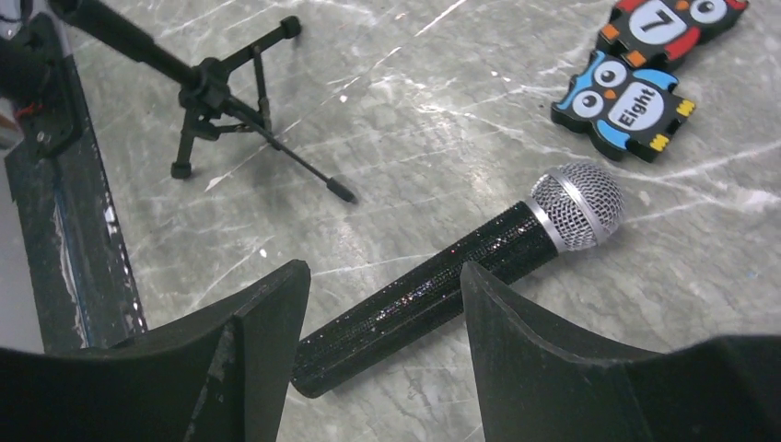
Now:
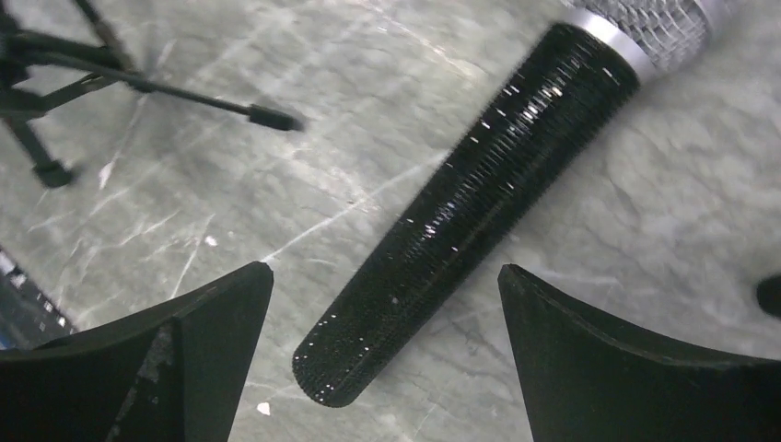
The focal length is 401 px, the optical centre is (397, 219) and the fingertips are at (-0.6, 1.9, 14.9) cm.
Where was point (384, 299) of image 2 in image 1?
[366, 327]
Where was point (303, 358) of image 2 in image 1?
[296, 351]
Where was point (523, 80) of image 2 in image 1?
[498, 224]
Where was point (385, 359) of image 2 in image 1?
[351, 373]
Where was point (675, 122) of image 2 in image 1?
[584, 285]
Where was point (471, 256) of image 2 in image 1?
[431, 318]
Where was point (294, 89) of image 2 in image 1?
[361, 178]
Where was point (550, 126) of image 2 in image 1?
[503, 256]
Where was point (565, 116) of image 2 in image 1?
[515, 253]
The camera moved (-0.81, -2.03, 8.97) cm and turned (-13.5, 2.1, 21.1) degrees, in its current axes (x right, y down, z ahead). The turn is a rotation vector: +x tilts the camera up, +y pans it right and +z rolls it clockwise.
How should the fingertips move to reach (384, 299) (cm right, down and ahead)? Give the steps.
In image 1: (366, 327)
Lens distortion: small
Without the rotation = (366, 327) rotated by (13.5, -2.1, -21.1) degrees = (376, 239)
Shift in y = 239 − 299 = -60 px
Pixels from centre = 239 − 219 = 20 px
Depth = (focal length × move down − pixels from centre × move ahead) ÷ shift = (401 × (-2.03) − 20 × 8.97) ÷ (-60) = (-814.03 − 179.4) ÷ (-60) = -993.43 ÷ (-60) = 16.6 cm
Right of the camera = (x − centre x) × depth ÷ focal length = (384 − 397) × 16.6 ÷ 401 = -0.5 cm
Down from the camera = (y − centre y) × depth ÷ focal length = (299 − 219) × 16.6 ÷ 401 = 3.3 cm
Offset = (right, down, depth) − fingertips = (-0.5, 3.3, 16.6) − (-0.6, 1.9, 14.9) = (0.1, 1.4, 1.7) cm
Would the fingertips close on that exact spot? no
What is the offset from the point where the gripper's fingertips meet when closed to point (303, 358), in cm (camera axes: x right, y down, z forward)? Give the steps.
In image 1: (296, 351)
Lens distortion: small
Without the rotation = (296, 351) rotated by (13.5, -2.1, -21.1) degrees = (322, 283)
Shift in y = 283 − 358 = -75 px
Pixels from centre = 283 − 219 = 64 px
Depth = (focal length × move down − pixels from centre × move ahead) ÷ shift = (401 × (-2.03) − 64 × 8.97) ÷ (-75) = (-814.03 − 574.08) ÷ (-75) = -1388.11 ÷ (-75) = 18.5 cm
Right of the camera = (x − centre x) × depth ÷ focal length = (303 − 397) × 18.5 ÷ 401 = -4.3 cm
Down from the camera = (y − centre y) × depth ÷ focal length = (358 − 219) × 18.5 ÷ 401 = 6.4 cm
Offset = (right, down, depth) − fingertips = (-4.3, 6.4, 18.5) − (-0.6, 1.9, 14.9) = (-3.7, 4.5, 3.6) cm
Would the fingertips close on that exact spot? no
